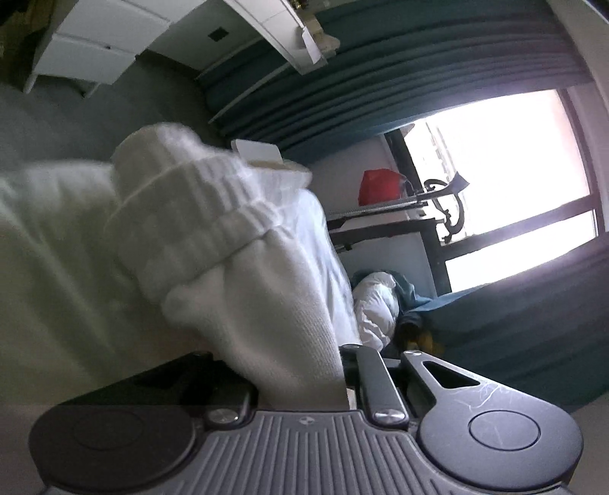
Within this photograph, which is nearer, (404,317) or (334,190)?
(404,317)

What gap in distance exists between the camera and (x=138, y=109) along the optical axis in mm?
1004

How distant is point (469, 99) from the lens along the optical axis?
1185mm

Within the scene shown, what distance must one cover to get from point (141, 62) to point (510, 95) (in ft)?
6.800

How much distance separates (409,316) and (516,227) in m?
0.986

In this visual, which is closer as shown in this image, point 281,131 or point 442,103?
point 442,103

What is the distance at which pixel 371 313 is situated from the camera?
1125 mm

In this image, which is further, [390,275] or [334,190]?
[334,190]

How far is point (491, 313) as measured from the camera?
1.362 meters

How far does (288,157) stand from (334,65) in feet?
2.046

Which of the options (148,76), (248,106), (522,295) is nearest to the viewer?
(148,76)

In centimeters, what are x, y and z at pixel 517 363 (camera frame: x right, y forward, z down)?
(138.6, 142.2, 63.5)

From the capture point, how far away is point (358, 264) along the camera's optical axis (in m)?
1.556

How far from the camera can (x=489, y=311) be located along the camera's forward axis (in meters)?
1.360

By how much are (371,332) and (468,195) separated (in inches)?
43.89

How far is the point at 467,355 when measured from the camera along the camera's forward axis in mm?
1509

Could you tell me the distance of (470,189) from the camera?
4.970 ft

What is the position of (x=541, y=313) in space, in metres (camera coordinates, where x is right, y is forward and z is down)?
(1.438, 1.293, 0.287)

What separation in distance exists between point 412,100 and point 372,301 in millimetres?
1099

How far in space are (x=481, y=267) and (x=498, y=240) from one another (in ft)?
0.687

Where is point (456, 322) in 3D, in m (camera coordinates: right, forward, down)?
(0.830, 1.412, 0.311)

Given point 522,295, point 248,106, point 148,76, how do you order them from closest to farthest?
point 148,76, point 522,295, point 248,106

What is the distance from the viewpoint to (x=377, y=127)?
137.2 cm
